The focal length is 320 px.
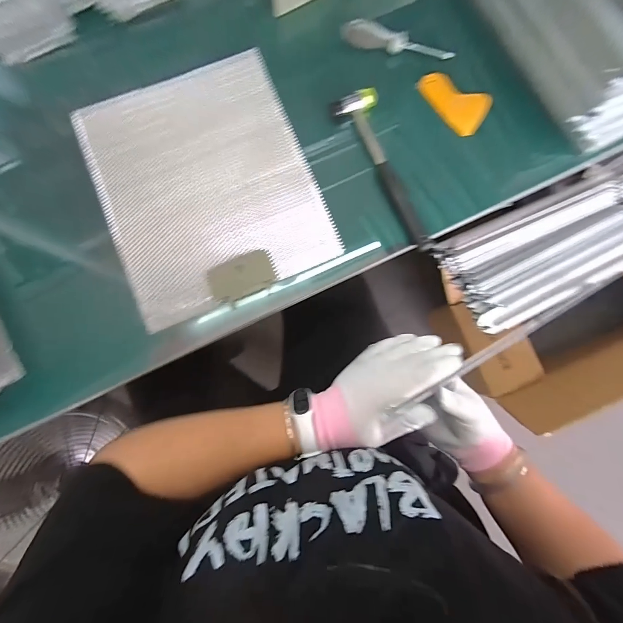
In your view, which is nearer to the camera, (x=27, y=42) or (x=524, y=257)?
(x=27, y=42)

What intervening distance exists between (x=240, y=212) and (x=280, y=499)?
354 mm

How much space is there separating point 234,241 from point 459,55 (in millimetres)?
529

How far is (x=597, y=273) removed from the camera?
614 mm

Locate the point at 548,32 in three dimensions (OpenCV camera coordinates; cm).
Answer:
(31.0, -36.6, 42.0)

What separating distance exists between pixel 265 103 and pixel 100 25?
11.05 inches

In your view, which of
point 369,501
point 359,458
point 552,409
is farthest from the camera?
point 552,409

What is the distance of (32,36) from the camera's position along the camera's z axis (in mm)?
434

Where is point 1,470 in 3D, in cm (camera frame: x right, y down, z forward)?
(-71.7, 36.8, 74.0)

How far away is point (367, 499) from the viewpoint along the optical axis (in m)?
0.256

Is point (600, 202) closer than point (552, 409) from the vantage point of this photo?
Yes

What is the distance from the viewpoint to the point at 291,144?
445 millimetres

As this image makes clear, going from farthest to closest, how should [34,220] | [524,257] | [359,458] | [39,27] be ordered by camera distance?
1. [34,220]
2. [524,257]
3. [39,27]
4. [359,458]

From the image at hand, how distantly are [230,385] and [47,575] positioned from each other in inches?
16.12

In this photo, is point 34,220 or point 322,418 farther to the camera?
point 34,220

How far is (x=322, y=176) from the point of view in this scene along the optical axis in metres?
1.094

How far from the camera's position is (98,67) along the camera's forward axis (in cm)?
51.0

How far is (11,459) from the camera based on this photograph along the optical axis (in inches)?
29.49

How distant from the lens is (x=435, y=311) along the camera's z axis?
1.031m

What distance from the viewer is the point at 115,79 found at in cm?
53.4

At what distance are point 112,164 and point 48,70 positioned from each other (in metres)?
0.214

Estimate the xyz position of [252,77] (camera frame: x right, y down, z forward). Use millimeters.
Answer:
(-85, -340, 467)

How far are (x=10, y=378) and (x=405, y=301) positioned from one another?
1.002 m
